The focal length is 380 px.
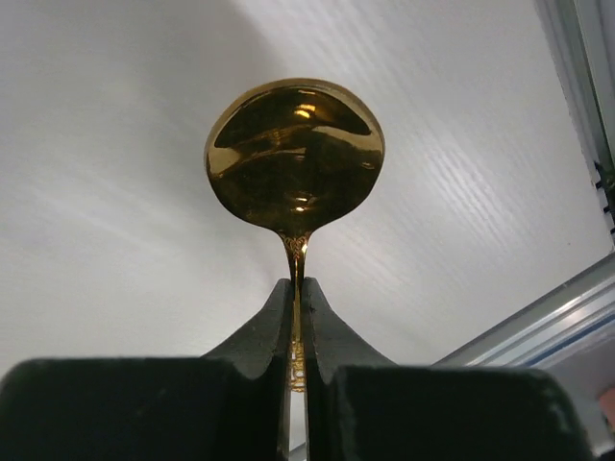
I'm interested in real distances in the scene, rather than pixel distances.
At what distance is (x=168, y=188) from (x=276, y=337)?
0.311ft

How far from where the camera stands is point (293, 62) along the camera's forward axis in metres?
0.14

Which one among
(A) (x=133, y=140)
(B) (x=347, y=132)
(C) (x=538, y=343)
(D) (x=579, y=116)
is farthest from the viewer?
(C) (x=538, y=343)

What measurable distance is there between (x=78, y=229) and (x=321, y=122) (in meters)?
0.12

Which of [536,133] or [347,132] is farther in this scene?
[536,133]

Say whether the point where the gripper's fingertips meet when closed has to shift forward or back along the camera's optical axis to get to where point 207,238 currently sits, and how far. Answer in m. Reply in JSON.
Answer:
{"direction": "forward", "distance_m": 0.027}

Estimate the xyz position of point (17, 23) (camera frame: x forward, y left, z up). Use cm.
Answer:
(11.2, 8.7, 6.3)

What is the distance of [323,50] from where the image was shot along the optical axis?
136mm

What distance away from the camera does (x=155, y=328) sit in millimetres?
205

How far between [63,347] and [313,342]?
17.6 centimetres

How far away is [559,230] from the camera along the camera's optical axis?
9.24 inches

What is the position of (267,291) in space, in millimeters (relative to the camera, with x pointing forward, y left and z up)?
(207, 22, -32)

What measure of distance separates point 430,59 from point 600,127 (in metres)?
0.11

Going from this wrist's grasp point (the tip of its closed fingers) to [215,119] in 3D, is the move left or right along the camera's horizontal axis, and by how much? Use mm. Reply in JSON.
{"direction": "left", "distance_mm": 31}

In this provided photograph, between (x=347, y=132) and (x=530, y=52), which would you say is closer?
(x=347, y=132)

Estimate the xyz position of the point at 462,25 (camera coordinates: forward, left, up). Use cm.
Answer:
(14.3, -6.0, 8.0)

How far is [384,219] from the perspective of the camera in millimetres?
194

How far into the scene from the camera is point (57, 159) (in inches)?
5.45

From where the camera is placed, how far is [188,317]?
20.5 centimetres

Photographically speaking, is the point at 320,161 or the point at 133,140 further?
the point at 133,140

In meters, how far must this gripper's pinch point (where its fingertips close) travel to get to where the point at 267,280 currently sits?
0.06

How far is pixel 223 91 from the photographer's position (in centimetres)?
13.7

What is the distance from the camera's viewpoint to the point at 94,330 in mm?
196

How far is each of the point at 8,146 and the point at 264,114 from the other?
99 mm

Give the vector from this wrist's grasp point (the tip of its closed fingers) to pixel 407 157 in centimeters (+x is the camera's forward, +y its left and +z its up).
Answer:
(2.5, -5.0, 5.6)

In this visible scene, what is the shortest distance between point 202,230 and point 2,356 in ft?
0.42

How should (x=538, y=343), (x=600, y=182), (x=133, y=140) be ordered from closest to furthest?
(x=133, y=140) → (x=600, y=182) → (x=538, y=343)
